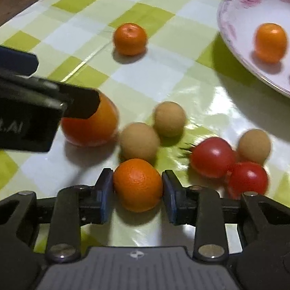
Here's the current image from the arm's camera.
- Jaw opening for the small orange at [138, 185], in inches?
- Approximately 1.0 in
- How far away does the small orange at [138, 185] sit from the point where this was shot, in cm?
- Approximately 12.6 cm
